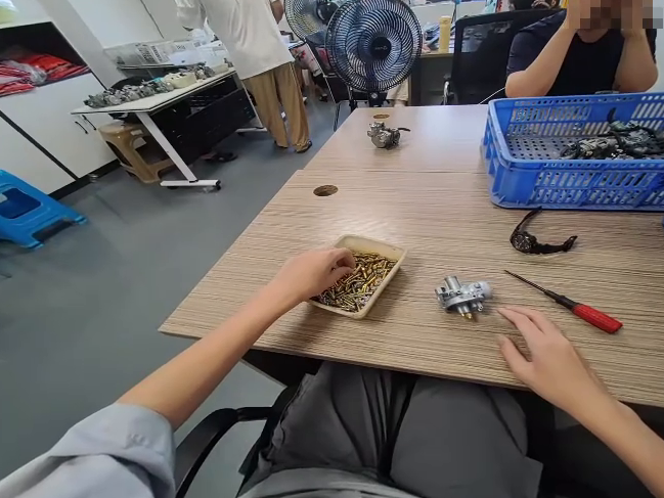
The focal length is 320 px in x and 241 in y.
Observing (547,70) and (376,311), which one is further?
(547,70)

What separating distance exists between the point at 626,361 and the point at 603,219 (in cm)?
37.0

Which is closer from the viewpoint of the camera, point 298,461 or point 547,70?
point 298,461

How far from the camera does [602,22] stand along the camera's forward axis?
2.583 ft

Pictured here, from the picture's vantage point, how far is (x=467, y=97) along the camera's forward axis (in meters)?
1.68

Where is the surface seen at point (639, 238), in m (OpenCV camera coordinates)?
(0.532, -0.022, 0.498)

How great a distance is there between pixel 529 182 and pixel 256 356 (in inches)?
35.78

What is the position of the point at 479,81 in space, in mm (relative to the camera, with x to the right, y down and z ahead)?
(800, -1203, 1624)

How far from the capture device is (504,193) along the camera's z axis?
1.990 ft

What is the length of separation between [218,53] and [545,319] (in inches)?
114.77

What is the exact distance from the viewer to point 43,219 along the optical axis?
2293mm

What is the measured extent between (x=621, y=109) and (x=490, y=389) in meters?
0.88

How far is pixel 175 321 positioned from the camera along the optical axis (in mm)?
551

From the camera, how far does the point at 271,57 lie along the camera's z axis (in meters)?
1.86

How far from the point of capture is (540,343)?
34.7cm

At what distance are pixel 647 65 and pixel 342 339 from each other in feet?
4.31

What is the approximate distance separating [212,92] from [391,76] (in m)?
1.83

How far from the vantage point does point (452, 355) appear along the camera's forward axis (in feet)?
1.37

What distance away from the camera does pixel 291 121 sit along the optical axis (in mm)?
2398

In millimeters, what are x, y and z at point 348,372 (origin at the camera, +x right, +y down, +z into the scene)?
(33, 291, 589)
